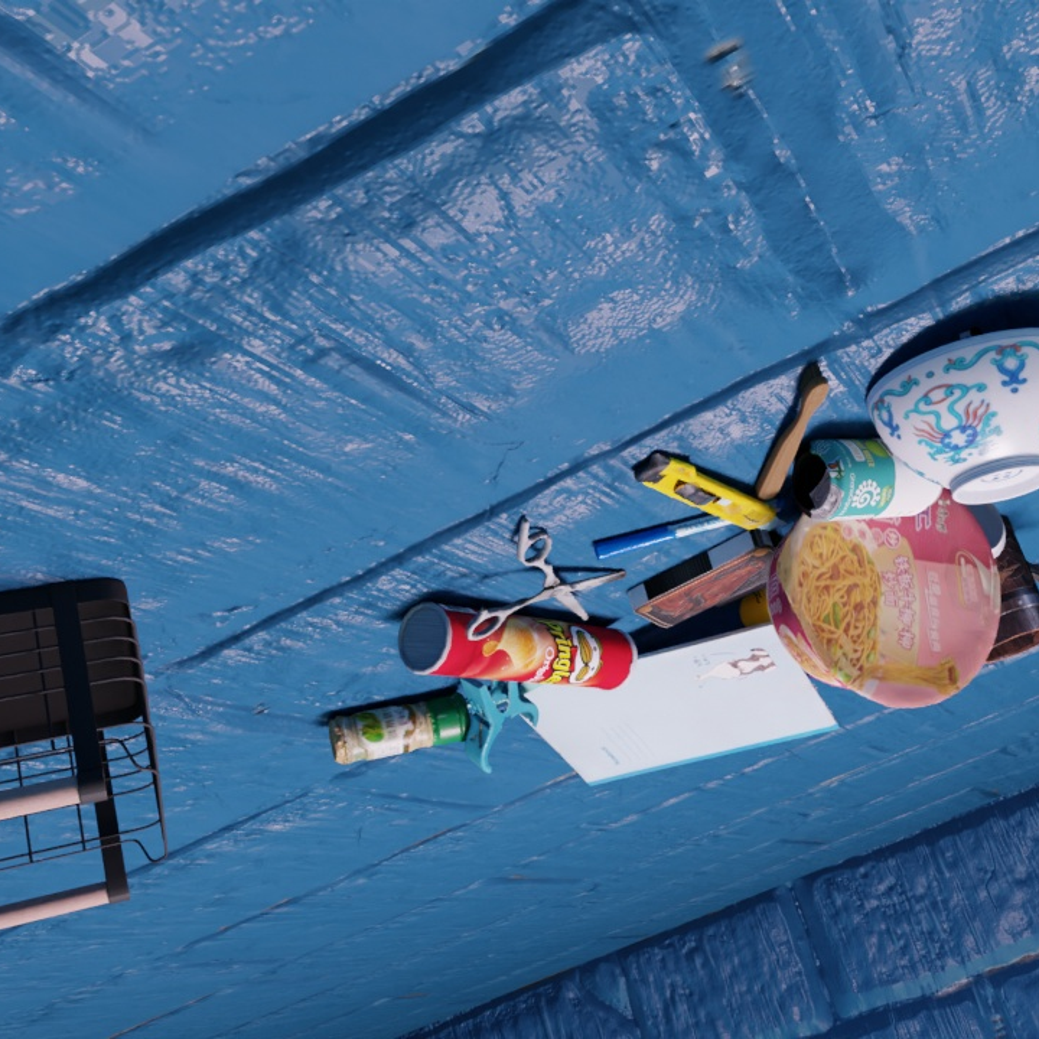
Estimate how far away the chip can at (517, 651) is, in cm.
99.6
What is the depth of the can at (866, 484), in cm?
90.4
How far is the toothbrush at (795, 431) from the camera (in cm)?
85.7
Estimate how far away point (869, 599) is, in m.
0.933
